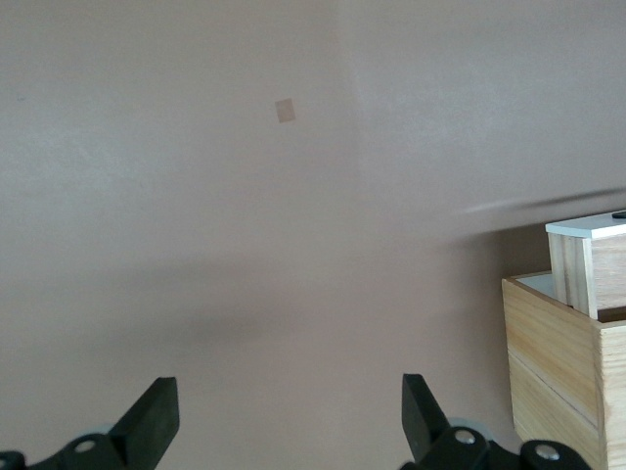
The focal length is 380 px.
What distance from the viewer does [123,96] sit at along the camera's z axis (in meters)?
0.527

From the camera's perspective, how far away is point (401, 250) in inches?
22.01

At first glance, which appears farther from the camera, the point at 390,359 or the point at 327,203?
the point at 390,359

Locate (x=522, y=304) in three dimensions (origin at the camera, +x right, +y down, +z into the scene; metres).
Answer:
(0.278, 0.087, 0.507)

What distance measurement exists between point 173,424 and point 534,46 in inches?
24.01

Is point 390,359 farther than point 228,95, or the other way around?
point 390,359

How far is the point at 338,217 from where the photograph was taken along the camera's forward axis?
21.75 inches

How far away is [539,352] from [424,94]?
373 mm

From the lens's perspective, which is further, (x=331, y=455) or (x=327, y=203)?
(x=331, y=455)

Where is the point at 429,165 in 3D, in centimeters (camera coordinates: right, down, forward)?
(16.2, -10.4, 54.0)

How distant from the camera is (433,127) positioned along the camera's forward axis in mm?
531

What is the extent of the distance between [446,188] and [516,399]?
1.090 ft

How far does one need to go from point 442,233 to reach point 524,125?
18.8 centimetres

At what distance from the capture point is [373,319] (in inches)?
22.68

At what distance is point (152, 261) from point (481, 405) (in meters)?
0.559

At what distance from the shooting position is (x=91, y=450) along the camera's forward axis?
10.1cm

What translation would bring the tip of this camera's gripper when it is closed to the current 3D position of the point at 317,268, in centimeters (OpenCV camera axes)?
(1.2, -1.8, 40.0)

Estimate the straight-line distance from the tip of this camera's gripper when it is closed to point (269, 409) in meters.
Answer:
0.489

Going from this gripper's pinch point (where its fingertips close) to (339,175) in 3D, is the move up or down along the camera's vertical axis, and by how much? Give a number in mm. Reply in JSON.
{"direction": "up", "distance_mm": 153}

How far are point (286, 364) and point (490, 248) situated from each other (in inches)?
14.01

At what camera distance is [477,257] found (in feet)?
1.839

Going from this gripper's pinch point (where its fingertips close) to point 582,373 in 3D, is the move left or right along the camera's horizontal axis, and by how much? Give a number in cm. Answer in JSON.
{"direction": "right", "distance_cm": 29.2}

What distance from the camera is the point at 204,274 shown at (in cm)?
56.7

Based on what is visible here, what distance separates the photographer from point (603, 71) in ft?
1.699

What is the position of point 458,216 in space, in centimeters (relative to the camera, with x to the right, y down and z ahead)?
(20.7, -3.3, 55.1)
